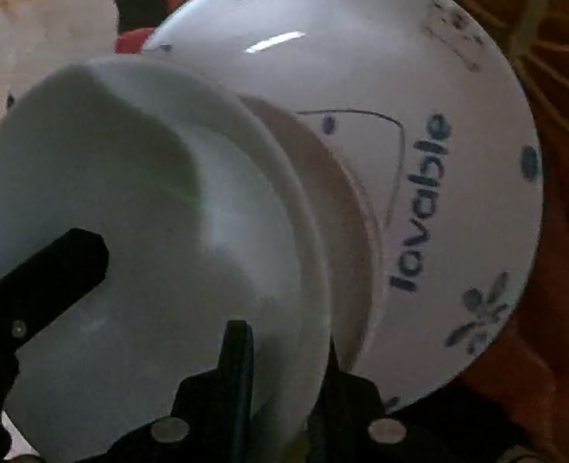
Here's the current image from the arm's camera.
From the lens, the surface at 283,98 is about 19.9 centimeters away.
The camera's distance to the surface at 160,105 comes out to 11.4 centimeters.
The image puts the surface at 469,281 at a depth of 16.2 centimeters.
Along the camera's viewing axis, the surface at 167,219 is 14.1 centimeters out.
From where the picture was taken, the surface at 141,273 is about 14.5 centimeters away.
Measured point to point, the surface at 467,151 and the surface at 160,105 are 11.3 centimeters apart.
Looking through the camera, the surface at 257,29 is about 19.2 centimeters away.
